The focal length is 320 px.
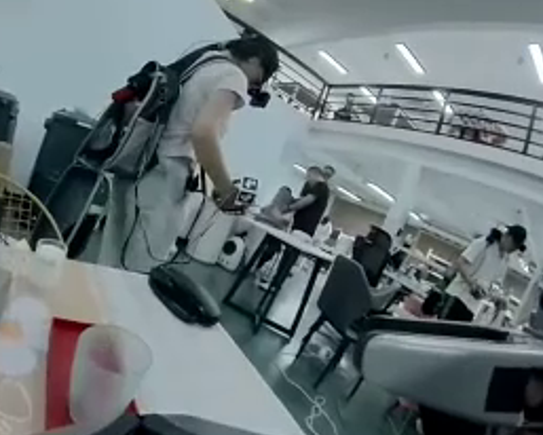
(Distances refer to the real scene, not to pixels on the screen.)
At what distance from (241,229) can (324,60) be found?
11.952ft

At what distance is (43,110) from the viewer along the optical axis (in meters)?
2.31

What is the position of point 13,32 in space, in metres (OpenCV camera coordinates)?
(-2.021, -1.749, 1.993)

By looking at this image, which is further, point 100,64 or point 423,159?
point 423,159

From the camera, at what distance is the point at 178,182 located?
3.480 feet

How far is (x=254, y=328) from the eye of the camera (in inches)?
93.39

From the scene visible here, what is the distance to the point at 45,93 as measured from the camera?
2.29m

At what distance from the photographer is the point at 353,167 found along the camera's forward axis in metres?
5.72

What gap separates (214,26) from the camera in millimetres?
3381

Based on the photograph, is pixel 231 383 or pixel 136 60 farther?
pixel 136 60

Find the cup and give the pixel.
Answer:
(108, 370)

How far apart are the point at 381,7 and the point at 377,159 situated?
2.30 metres

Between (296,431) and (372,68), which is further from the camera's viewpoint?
(372,68)

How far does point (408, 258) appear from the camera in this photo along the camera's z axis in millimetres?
4836

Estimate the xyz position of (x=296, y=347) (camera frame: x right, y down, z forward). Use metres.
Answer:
(0.238, 0.988, 2.455)

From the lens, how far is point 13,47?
6.624 feet

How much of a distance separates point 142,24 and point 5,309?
332.7 cm

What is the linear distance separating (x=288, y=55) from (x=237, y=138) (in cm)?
250.1
